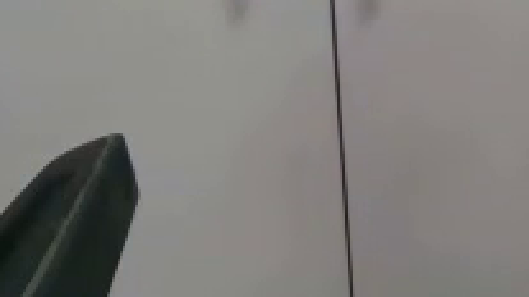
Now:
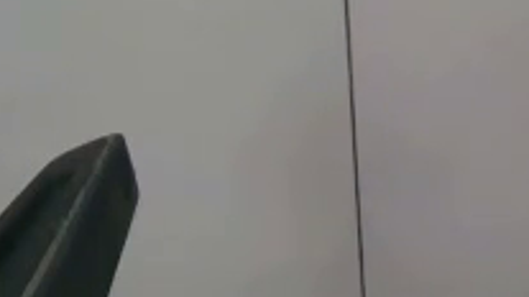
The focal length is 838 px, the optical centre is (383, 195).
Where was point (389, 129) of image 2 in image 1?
[389, 217]
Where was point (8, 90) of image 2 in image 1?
out of view
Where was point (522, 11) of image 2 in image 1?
out of view
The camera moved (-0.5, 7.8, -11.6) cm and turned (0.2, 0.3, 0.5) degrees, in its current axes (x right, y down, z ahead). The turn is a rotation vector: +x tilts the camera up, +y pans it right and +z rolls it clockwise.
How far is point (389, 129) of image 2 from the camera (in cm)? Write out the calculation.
Same point in image 1: (389, 217)
Lens distortion: small
Without the rotation = (389, 217) rotated by (-0.2, -0.3, -0.5) degrees = (385, 220)
Shift in y = 220 − 129 = 91 px
Pixels from centre = 220 − 195 = 25 px
Depth = (focal length × move down − pixels from centre × move ahead) / shift = (838 × 7.8 − 25 × (-11.6)) / 91 = (6536.4 − (-290)) / 91 = 6826.4 / 91 = 75.0 cm
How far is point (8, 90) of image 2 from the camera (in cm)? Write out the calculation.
Same point in image 1: out of view, so can't triangulate
Depth ≈ 71.4 cm
